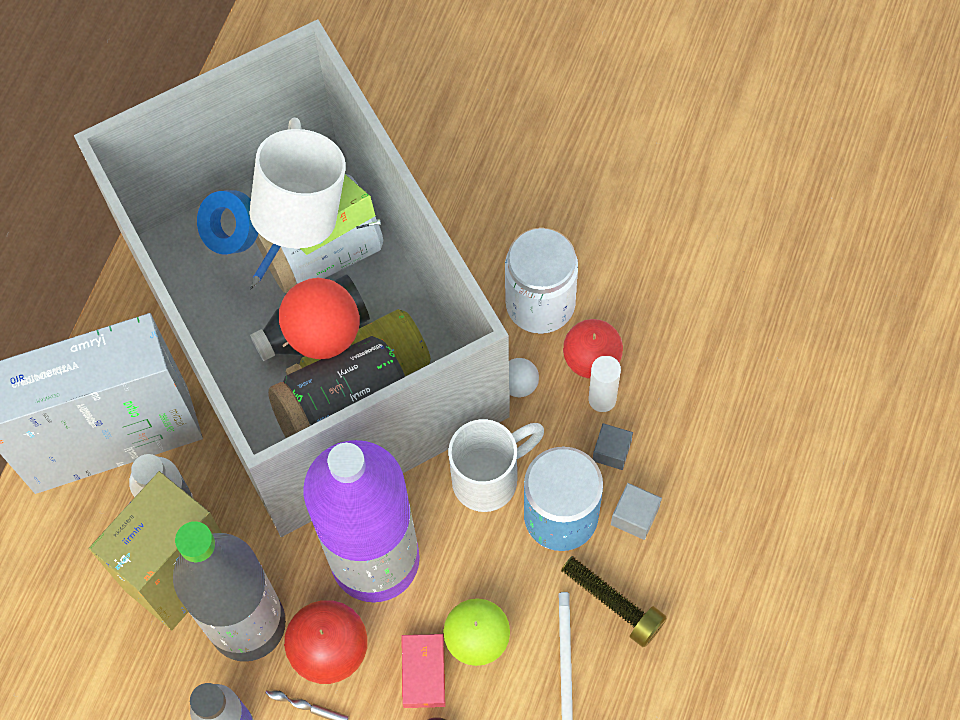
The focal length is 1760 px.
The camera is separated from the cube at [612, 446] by one hundred seventy-four centimetres.
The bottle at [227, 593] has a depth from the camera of one hundred fifty-one centimetres.
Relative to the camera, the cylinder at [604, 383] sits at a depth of one hundred seventy-one centimetres.
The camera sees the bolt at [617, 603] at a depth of one hundred sixty-nine centimetres.
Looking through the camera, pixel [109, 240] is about two hundred eighty-eight centimetres away.
